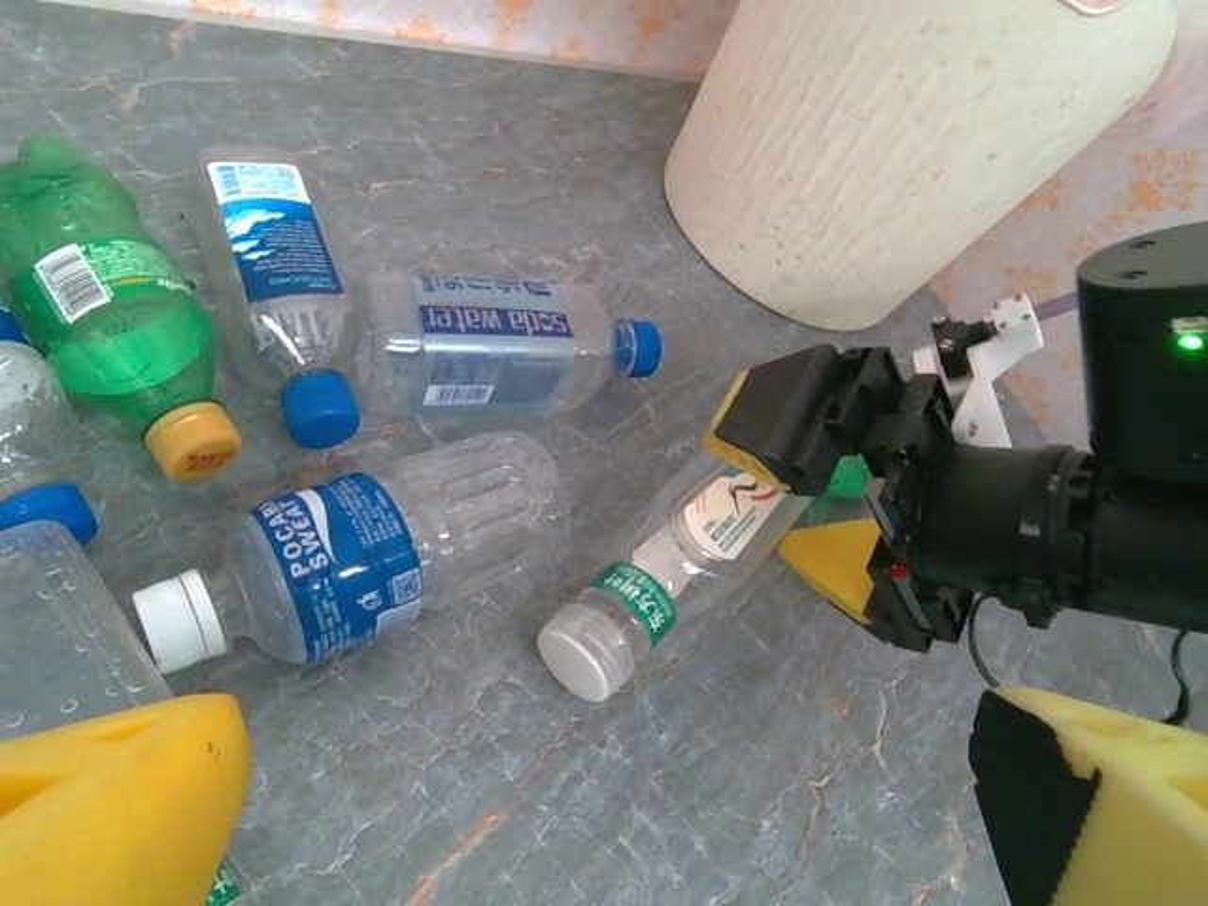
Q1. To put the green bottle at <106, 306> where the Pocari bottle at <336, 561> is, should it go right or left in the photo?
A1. right

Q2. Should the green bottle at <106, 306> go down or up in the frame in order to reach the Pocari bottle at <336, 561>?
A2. down

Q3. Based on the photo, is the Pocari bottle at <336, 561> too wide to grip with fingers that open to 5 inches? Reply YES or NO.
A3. NO

